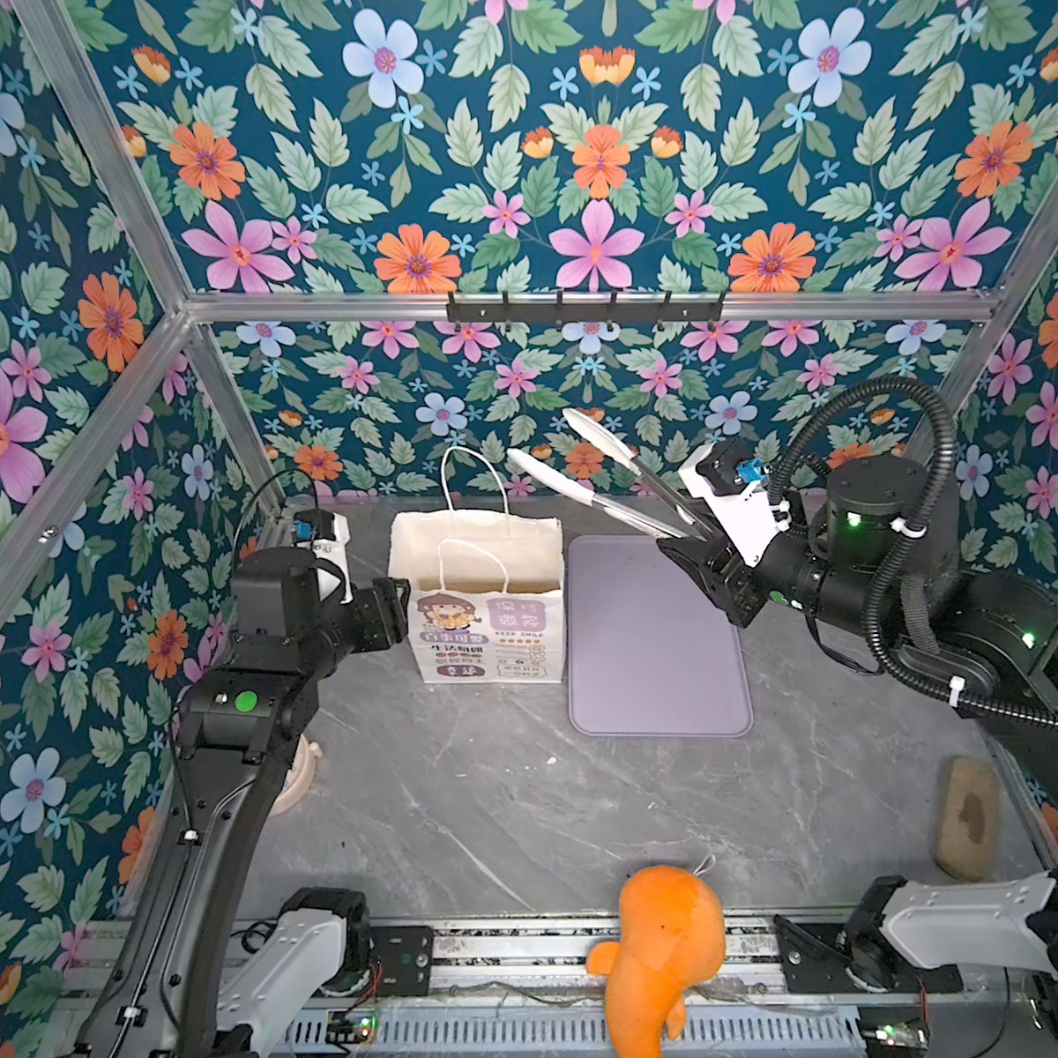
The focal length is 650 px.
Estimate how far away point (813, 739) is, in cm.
93.6
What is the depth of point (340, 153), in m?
0.799
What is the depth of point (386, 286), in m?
0.942
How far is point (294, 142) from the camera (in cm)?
79.1
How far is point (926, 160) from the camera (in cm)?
81.0
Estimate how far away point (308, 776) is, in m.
0.878
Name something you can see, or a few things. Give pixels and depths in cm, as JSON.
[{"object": "orange plush toy", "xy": [674, 936], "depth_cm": 69.5}, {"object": "black hook rail", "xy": [502, 310], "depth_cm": 93.4}]
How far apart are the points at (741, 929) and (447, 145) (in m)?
1.027
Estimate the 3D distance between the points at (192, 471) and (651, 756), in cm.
83.6
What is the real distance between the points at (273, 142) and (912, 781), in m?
1.174
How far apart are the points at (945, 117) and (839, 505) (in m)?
0.684
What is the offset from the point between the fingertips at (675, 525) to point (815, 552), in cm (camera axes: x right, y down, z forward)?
7.8, 2.6, -11.7
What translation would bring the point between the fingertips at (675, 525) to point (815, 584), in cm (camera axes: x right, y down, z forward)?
7.5, 4.8, -12.5
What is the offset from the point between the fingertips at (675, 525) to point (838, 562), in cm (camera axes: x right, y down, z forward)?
7.6, 3.3, -15.7
